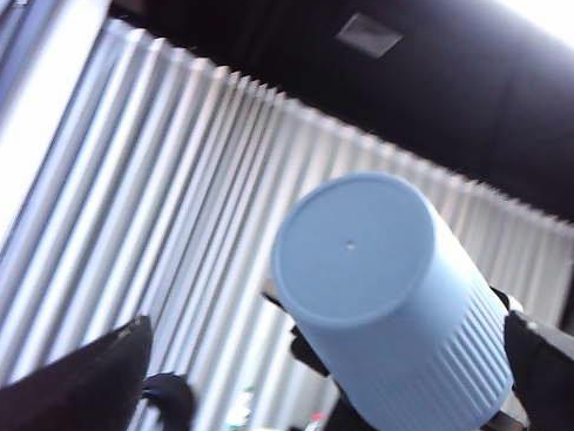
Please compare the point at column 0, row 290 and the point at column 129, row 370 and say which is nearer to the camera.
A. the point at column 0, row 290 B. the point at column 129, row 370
B
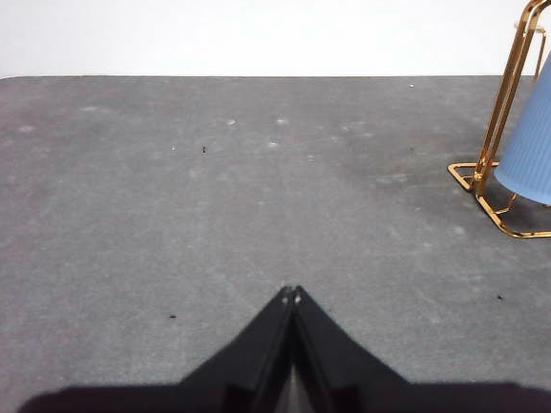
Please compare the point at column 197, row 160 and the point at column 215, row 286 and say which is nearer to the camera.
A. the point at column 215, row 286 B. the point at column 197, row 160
A
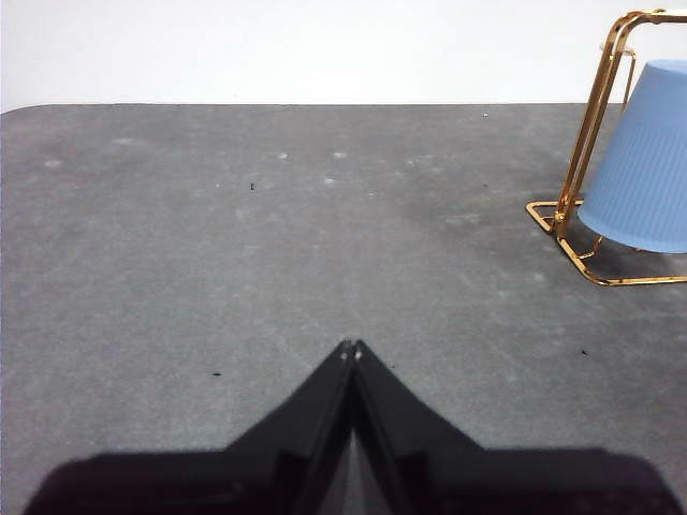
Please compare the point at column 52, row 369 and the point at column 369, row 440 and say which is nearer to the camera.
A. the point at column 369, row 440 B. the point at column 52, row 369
A
